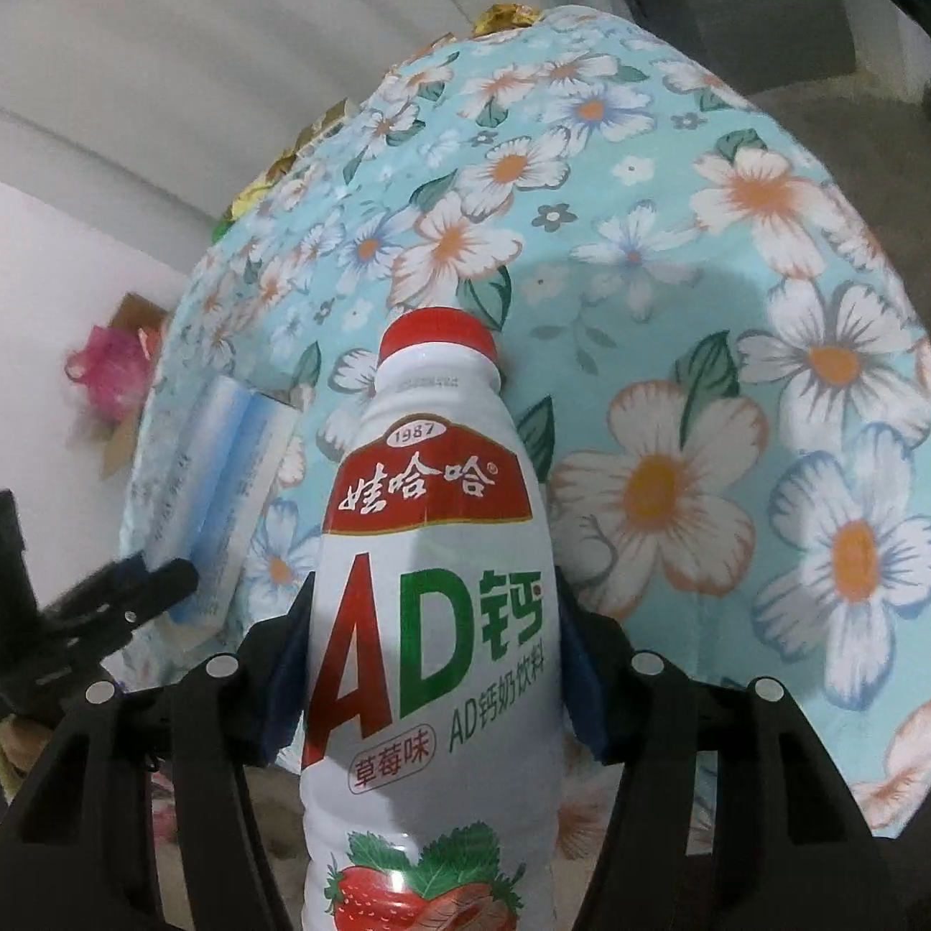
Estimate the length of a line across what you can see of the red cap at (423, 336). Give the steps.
Actual size ~ 3.5 cm
Edge pixels: (382, 337), (492, 335)
Size in pixels = sqrt((492 - 382)**2 + (337 - 335)**2) = 110 px
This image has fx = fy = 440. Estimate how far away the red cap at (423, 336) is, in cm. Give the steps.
Depth = focal length * actual size / size in pixels = 440 * 3.5 / 110 = 14.0 cm
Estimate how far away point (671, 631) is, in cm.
9.6
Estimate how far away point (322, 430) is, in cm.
20.0
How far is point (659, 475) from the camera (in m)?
0.109
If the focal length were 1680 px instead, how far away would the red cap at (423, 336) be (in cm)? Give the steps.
Depth = focal length * actual size / size in pixels = 1680 * 3.5 / 110 = 53.5 cm
